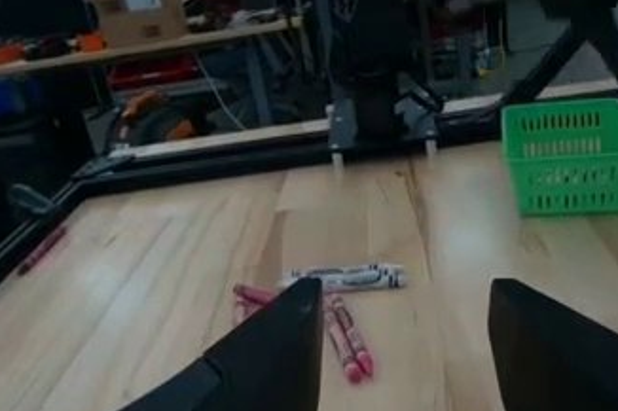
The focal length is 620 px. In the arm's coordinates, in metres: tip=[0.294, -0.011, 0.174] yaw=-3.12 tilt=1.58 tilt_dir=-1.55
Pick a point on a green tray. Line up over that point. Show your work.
Green tray: pixel (554, 160)
Going straight down, the gripper lands: below the image
Gap right in the image ≈ 0.129 m
Gap up in the image ≈ 0.371 m
Image right, in the arm's axes = (cos(yaw), sin(yaw)) = (cos(-3.12), sin(-3.12)) = (-1.000, -0.022)
Image up, in the arm's axes = (-sin(yaw), cos(yaw)) = (0.022, -1.000)
Move = gap right * image right + gap up * image up = 0.129 * (-1.000, -0.022) + 0.371 * (0.022, -1.000) = (-0.121, -0.374) m
New position = tip + move = (0.294, -0.011) + (-0.121, -0.374) = (0.173, -0.385) m
Distance to move = sqrt((-0.121)^2 + (-0.374)^2) = 0.393 m
Already lined up (within 0.02 m)? 0.393 >= 0.02, so no
